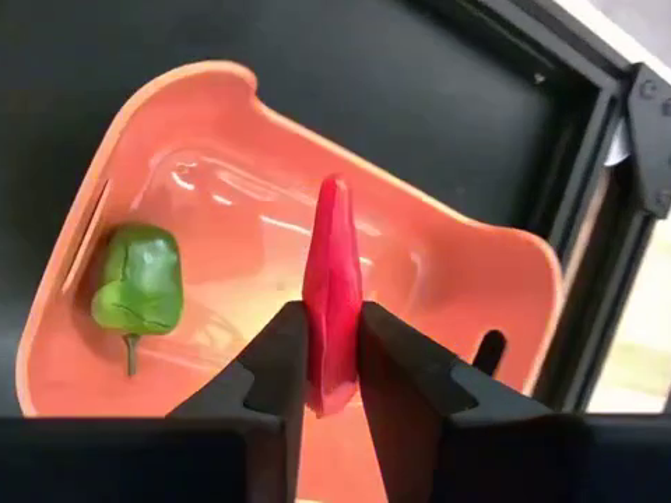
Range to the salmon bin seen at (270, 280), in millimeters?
176 mm

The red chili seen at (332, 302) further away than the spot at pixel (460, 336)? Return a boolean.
false

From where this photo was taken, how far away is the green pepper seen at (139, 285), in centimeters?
13.2 cm

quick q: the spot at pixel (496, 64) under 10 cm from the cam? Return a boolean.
false

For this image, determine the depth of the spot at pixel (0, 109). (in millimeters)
132 mm

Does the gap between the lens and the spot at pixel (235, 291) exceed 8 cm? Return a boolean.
true

